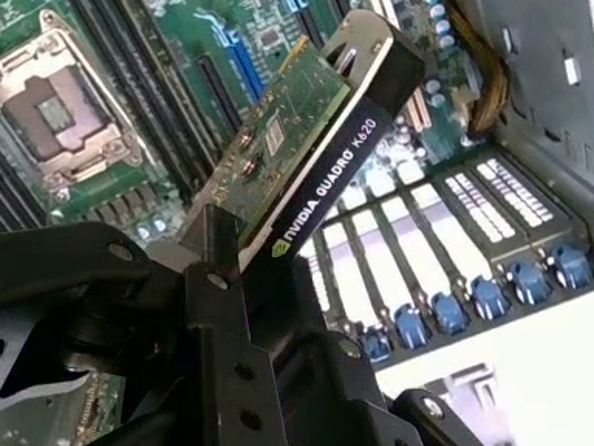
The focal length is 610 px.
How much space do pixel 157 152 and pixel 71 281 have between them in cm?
29.8

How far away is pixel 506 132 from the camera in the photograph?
0.380 metres

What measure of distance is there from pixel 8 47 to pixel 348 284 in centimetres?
23.8

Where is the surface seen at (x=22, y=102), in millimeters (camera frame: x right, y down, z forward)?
(-165, -73, 359)

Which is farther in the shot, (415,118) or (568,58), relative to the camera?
(415,118)

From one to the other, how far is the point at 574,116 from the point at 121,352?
23.9 centimetres

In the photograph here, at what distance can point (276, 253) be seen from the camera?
0.144 m

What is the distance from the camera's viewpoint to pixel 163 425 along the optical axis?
0.080 metres

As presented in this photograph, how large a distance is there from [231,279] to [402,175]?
0.301 meters

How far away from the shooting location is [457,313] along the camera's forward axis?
0.305m

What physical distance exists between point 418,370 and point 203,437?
23.1 cm

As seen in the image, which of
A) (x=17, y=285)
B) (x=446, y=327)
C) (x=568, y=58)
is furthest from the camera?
(x=446, y=327)

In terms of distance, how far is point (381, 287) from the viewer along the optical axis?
33.6cm

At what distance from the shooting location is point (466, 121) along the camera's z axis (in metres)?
0.372

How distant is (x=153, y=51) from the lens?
0.354 m

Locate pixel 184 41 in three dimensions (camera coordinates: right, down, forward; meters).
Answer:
(-0.065, -0.104, 0.356)

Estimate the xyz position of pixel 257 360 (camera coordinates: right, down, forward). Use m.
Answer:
(-0.006, 0.021, 0.093)

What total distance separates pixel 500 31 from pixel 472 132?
0.049 meters

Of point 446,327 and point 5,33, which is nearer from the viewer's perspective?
point 446,327

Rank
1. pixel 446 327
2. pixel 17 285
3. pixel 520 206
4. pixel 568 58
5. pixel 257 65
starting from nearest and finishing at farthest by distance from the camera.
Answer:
1. pixel 17 285
2. pixel 568 58
3. pixel 446 327
4. pixel 520 206
5. pixel 257 65

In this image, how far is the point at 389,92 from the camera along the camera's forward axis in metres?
0.139

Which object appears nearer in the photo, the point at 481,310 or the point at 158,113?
the point at 481,310

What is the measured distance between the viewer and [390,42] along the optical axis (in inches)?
5.34
